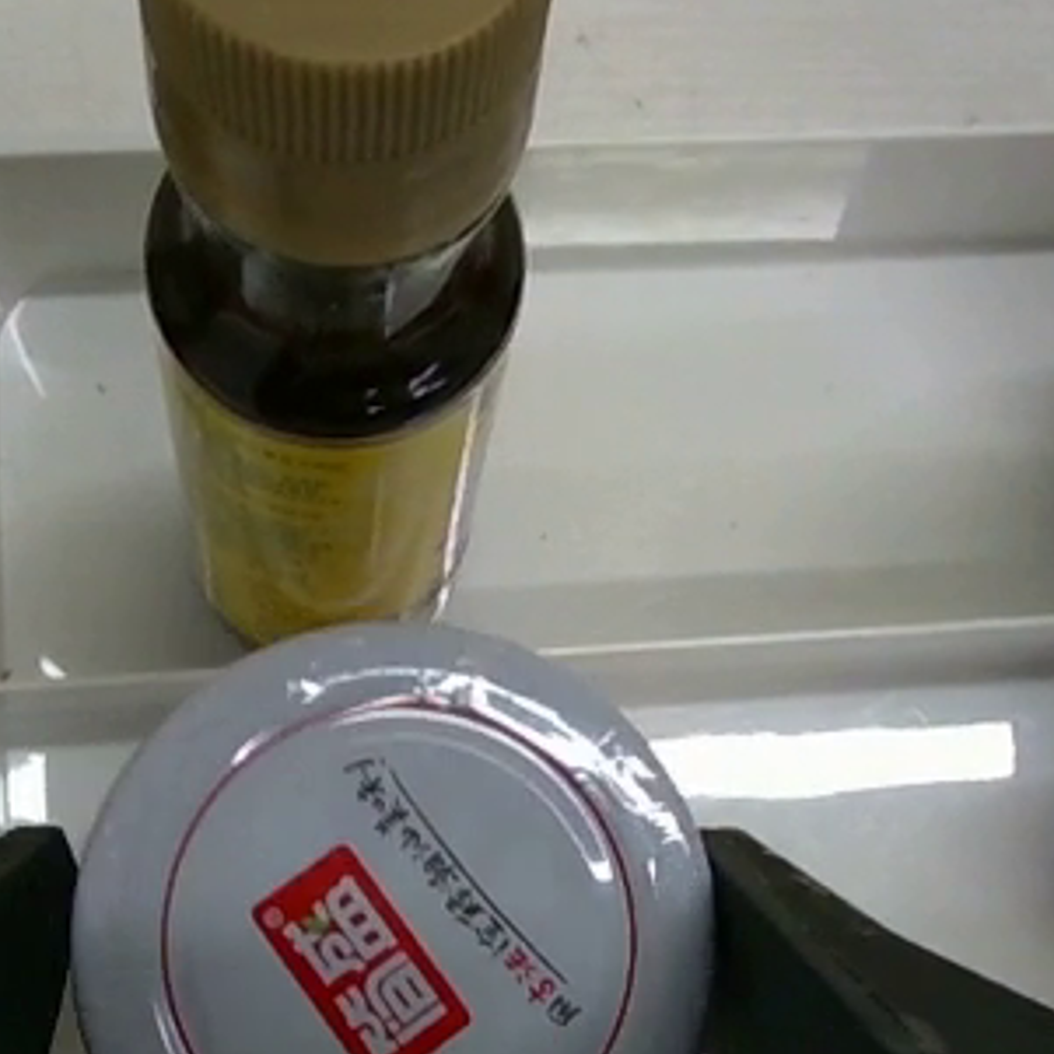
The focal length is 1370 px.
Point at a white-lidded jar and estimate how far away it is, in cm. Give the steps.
Pixel: (397, 908)
Edge pixels: (75, 948), (709, 948)
Size in the image = 709 - 75 = 634 px
Actual size: about 5.9 cm
Depth = focal length * actual size / size in the image = 1370 * 5.9 / 634 = 12.7 cm
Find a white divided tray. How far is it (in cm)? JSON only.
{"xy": [796, 505], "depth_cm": 23.9}
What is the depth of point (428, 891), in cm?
12.7
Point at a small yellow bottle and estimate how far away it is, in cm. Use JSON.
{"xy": [344, 8], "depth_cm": 8.2}
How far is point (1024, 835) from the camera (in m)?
0.23
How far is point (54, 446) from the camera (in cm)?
23.0
